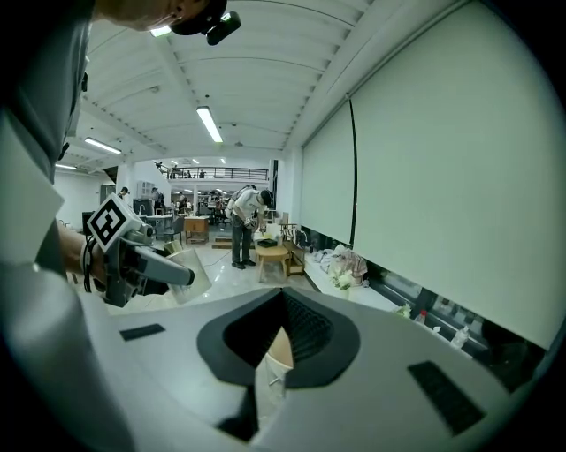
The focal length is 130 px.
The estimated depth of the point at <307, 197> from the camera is 105.1 in.
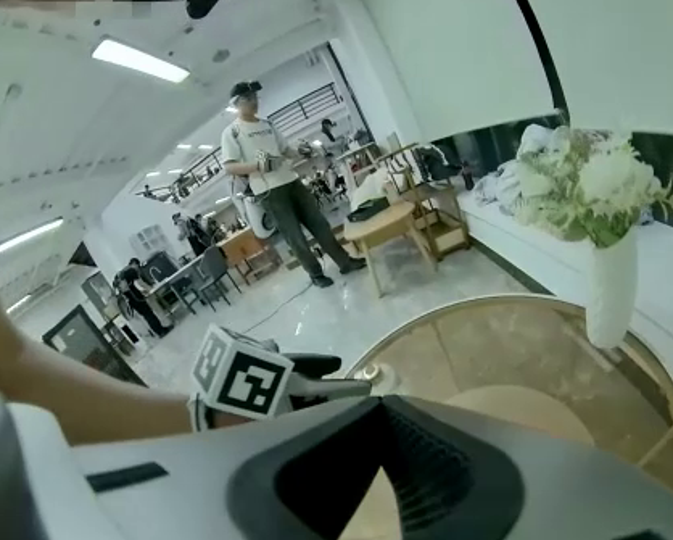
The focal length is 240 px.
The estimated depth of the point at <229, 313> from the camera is 124.7 in.
